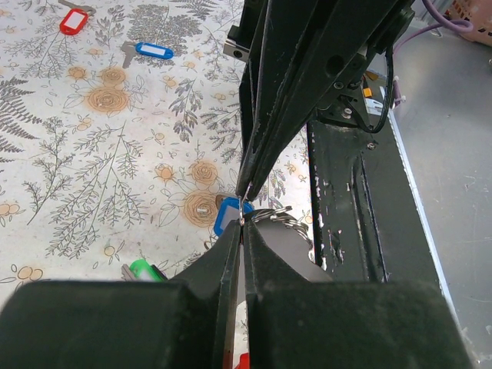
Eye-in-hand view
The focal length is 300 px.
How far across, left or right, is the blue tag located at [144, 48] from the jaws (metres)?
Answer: Left by 0.130 m.
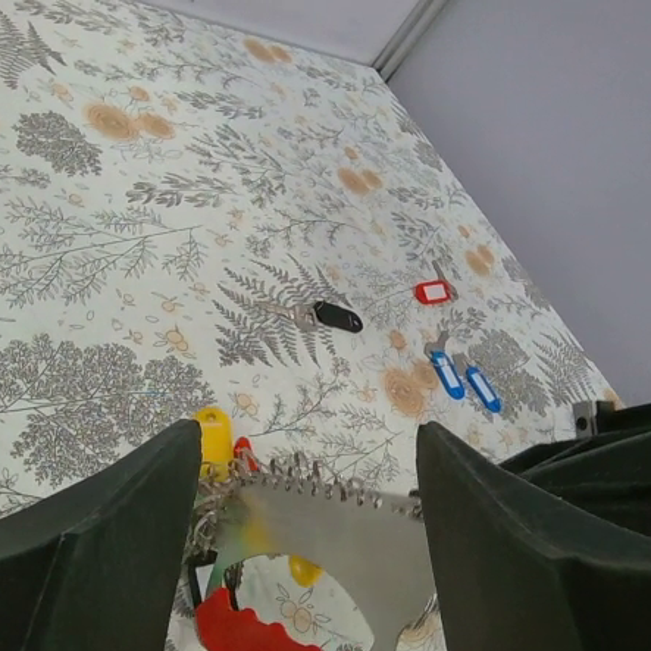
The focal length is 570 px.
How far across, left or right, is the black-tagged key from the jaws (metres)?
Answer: Right by 0.014 m.
